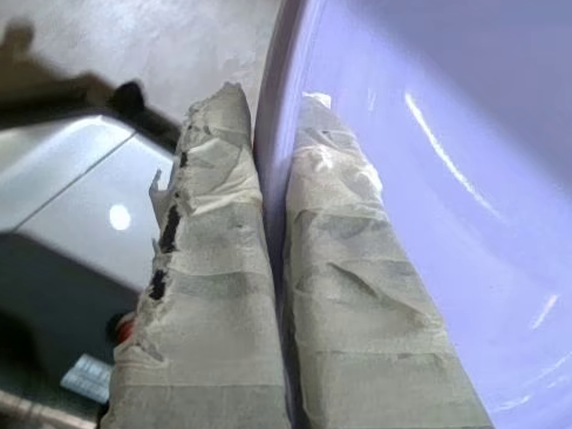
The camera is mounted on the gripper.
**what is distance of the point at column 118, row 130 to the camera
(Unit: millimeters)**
It's about 460 mm away.

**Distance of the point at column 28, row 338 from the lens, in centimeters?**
Depth: 48.9 cm.

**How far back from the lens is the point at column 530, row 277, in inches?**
Depth: 7.6 in.

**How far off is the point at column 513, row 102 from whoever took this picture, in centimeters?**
Roughly 18.0 cm from the viewpoint.

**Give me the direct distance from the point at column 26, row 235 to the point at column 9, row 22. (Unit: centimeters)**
About 26.1 cm, straight-line.

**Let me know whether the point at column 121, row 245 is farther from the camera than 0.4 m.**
yep

